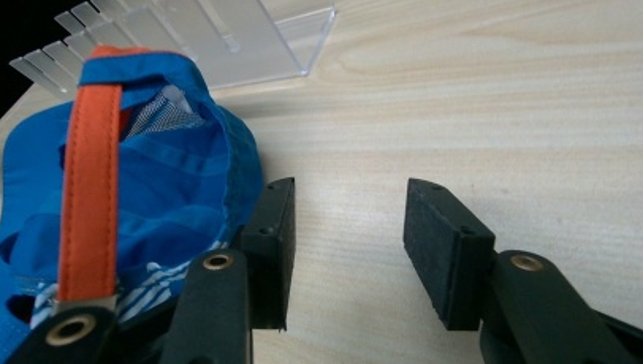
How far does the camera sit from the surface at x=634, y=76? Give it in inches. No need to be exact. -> Around 5in.
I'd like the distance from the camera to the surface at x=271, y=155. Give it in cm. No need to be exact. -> The surface at x=271, y=155 sits about 18cm away.
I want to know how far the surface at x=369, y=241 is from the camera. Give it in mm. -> 128mm.
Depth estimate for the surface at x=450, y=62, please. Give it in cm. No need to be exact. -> Maybe 16cm.
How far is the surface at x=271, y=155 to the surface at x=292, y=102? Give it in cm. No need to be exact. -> Just about 4cm.
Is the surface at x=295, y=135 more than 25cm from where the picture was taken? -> no
